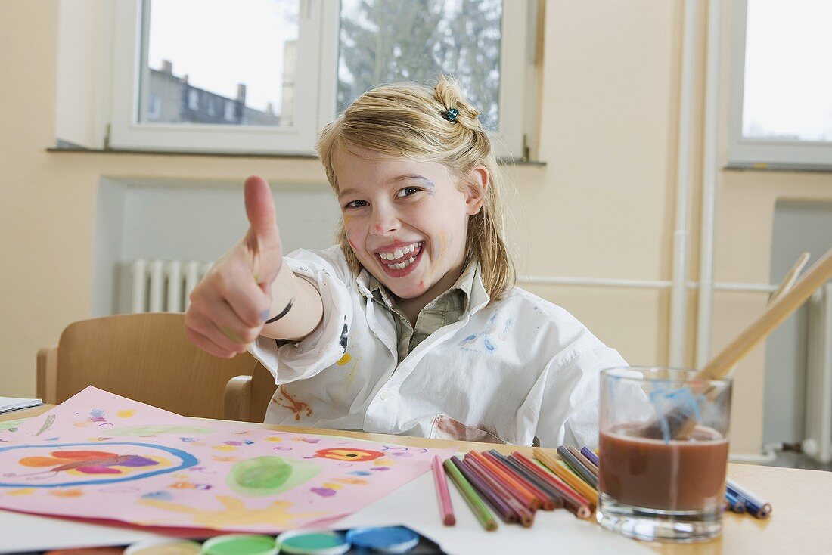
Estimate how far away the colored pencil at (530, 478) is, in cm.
50.1
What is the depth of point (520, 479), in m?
0.503
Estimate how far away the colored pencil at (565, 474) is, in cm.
52.1
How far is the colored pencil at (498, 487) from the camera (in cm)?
47.0
